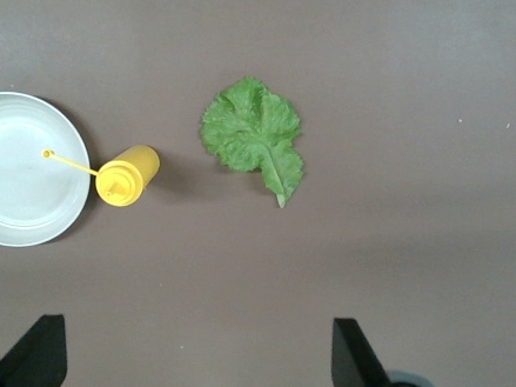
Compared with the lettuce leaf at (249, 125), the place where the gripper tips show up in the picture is lower.
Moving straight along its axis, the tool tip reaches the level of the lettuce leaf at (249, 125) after 42 cm.
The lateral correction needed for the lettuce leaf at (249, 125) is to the right.
